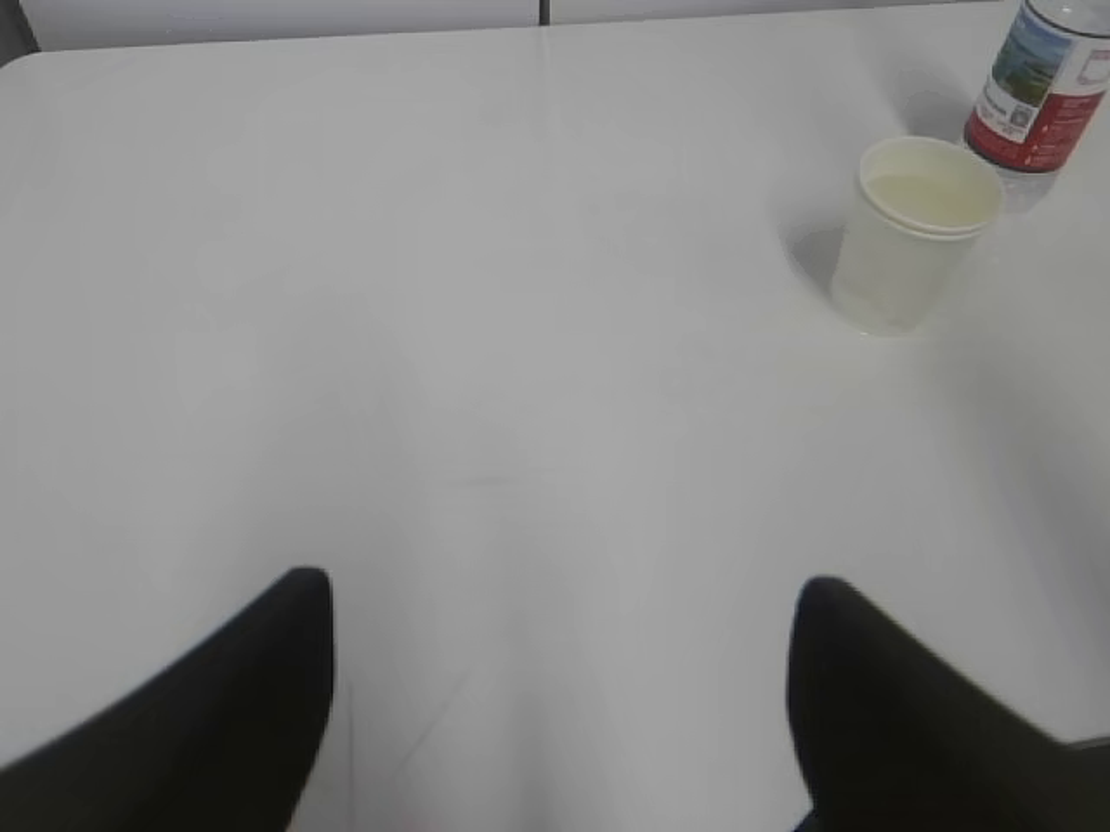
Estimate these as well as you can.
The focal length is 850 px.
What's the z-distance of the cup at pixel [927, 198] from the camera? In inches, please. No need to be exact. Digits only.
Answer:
16
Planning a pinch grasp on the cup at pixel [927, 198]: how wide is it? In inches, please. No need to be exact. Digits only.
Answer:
2
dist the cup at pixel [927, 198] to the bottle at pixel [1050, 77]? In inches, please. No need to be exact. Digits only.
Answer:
4
